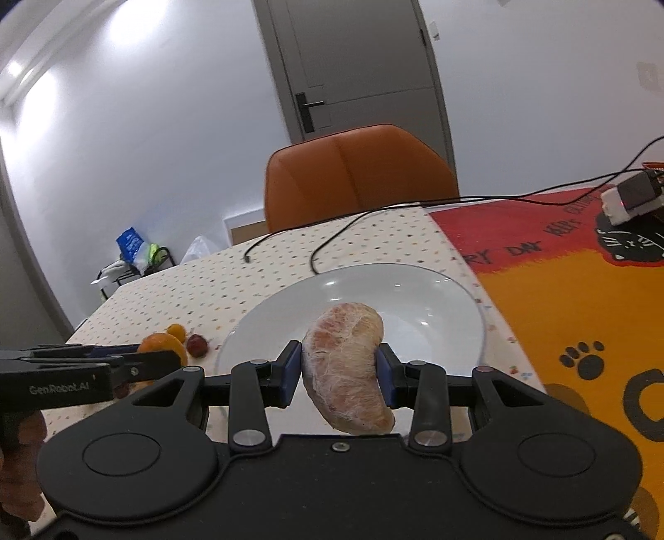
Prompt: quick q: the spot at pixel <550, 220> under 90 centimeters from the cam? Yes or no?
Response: Yes

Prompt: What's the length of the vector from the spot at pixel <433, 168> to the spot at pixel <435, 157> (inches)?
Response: 1.2 inches

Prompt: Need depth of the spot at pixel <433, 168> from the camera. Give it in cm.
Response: 71.0 centimeters

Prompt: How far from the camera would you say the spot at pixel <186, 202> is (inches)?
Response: 68.0 inches

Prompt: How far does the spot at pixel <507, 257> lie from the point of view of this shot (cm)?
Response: 33.9 centimeters

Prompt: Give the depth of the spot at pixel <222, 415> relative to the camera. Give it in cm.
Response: 22.4 centimeters

